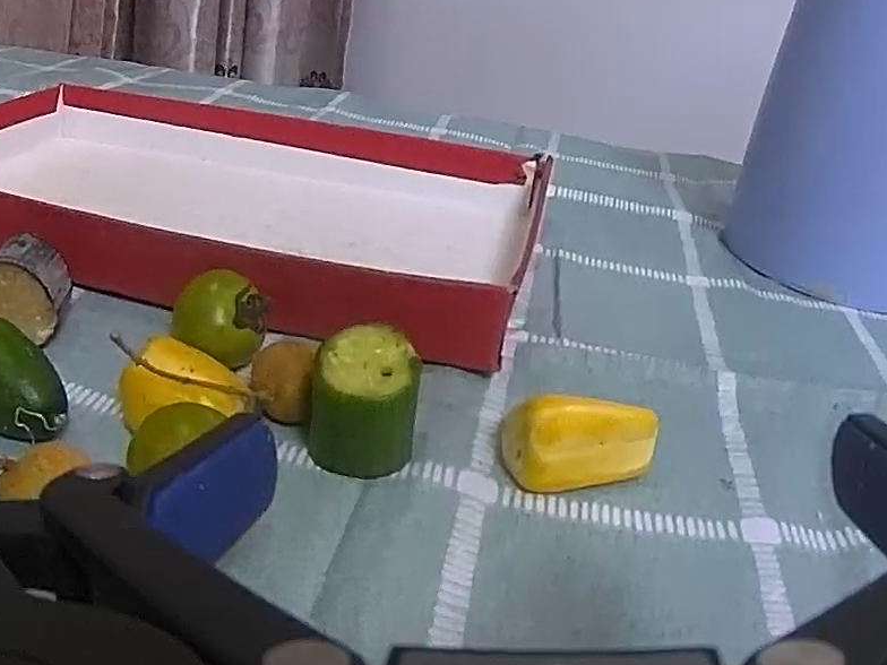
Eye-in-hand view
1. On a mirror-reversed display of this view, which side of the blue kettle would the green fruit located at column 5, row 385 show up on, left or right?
Right
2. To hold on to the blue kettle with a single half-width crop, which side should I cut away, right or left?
Left
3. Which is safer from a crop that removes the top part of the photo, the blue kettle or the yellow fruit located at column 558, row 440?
The yellow fruit
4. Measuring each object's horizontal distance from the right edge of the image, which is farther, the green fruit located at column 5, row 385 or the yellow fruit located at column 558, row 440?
The green fruit
